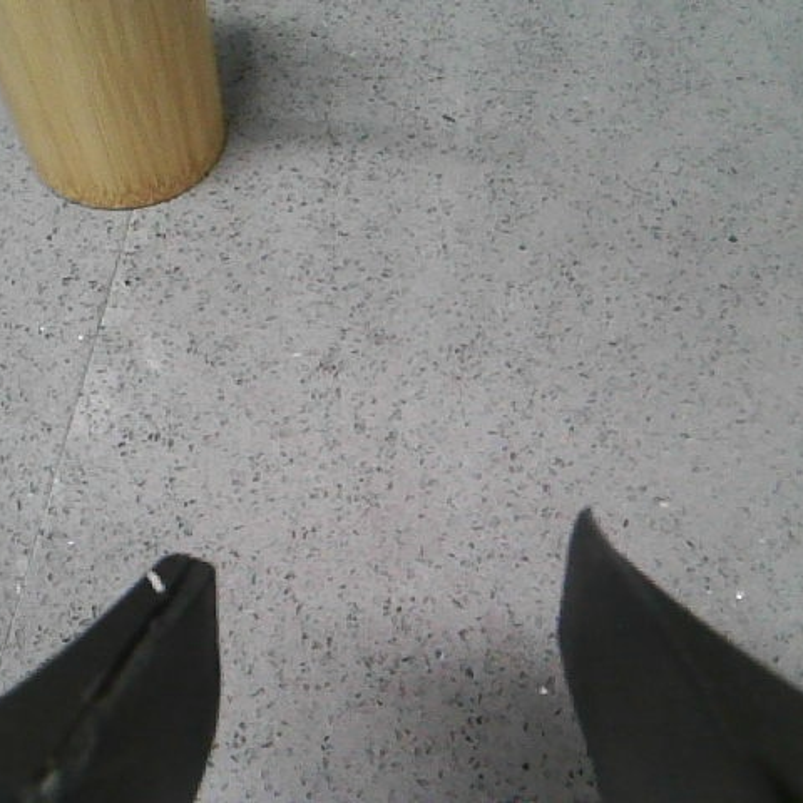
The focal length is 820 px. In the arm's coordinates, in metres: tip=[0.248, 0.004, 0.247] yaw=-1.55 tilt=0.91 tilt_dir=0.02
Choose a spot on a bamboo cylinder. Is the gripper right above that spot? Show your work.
Bamboo cylinder: pixel (109, 82)
Where the gripper would land: (389, 752)
Gap right in the picture: about -0.089 m
Gap up in the picture: about 0.196 m
Picture right, in the arm's axes = (cos(yaw), sin(yaw)) = (cos(-1.55), sin(-1.55)) = (0.021, -1.000)
Picture up, in the arm's axes = (-sin(yaw), cos(yaw)) = (1.000, 0.021)
Move = gap right * picture right + gap up * picture up = -0.089 * (0.021, -1.000) + 0.196 * (1.000, 0.021) = (0.194, 0.093) m
Target = tip + move = (0.248, 0.004) + (0.194, 0.093) = (0.442, 0.097) m
Length of the move = sqrt(0.194^2 + 0.093^2) = 0.215 m
Lined up (within 0.02 m)? 0.215 >= 0.02, so no
